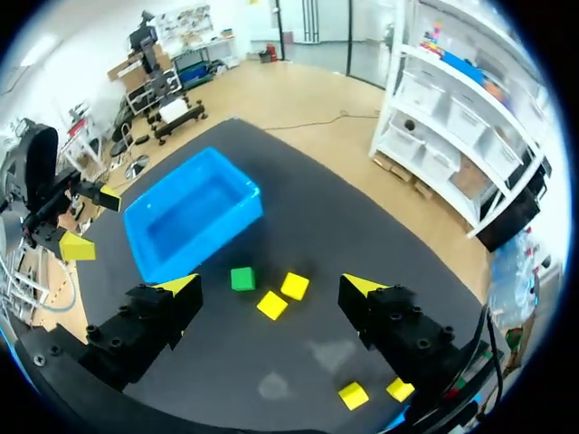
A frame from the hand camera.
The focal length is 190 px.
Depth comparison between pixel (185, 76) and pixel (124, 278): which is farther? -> pixel (185, 76)
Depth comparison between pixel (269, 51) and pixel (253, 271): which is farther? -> pixel (269, 51)
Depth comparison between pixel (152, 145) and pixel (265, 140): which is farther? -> pixel (152, 145)
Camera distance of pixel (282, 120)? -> 1.69 meters
